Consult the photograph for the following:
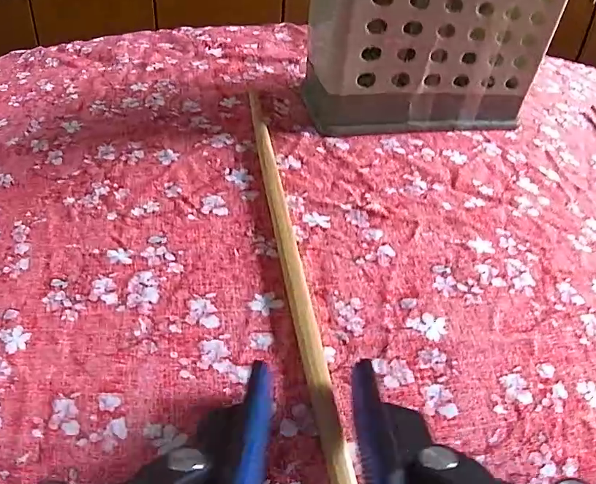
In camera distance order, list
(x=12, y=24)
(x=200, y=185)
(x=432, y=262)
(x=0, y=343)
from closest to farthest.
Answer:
(x=0, y=343)
(x=432, y=262)
(x=200, y=185)
(x=12, y=24)

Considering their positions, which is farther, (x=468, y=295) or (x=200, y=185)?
(x=200, y=185)

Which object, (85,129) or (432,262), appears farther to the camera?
(85,129)

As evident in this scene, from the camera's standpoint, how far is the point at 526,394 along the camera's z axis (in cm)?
13.3

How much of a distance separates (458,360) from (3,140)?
25.6cm

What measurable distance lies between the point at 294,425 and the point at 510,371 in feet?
0.25

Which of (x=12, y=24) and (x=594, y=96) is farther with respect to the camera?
(x=12, y=24)

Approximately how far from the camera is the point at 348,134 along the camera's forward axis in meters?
0.23

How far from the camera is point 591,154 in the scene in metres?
0.24

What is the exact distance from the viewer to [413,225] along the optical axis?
18.3 centimetres

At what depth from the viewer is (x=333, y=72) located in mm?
203

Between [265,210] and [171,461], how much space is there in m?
0.12

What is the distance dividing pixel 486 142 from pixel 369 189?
0.09 metres

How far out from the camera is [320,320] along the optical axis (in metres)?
0.15

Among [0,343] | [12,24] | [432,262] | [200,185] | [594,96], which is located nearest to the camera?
[0,343]

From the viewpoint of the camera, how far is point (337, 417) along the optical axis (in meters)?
0.12

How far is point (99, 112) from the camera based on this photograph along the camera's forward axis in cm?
23.2

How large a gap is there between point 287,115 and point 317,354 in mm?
143

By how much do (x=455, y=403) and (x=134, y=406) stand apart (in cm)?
10.1

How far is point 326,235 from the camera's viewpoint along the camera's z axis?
0.18m

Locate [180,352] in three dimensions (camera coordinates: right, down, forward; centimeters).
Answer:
(-3.8, 3.5, 13.9)

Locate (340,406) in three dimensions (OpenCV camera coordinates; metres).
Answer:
(0.013, 0.050, 0.130)

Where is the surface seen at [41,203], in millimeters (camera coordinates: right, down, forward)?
(-118, -19, 182)
